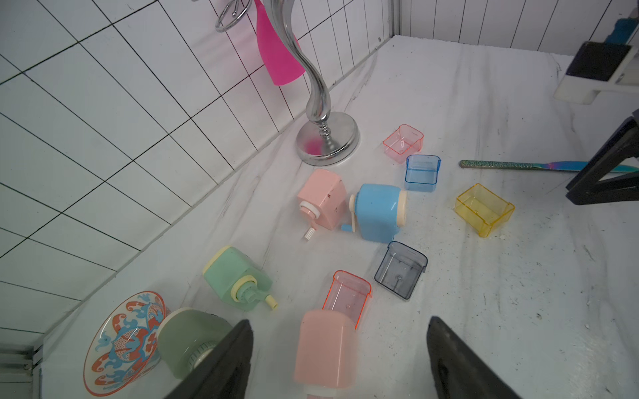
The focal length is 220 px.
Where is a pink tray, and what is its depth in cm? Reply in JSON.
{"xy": [347, 297], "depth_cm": 32.0}
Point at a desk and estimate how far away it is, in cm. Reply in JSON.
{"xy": [519, 276], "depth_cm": 28.5}
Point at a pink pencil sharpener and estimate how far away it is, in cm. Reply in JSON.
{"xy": [325, 345], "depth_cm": 22.5}
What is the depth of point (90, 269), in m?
0.44
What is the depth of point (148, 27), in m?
0.36
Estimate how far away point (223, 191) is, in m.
0.51
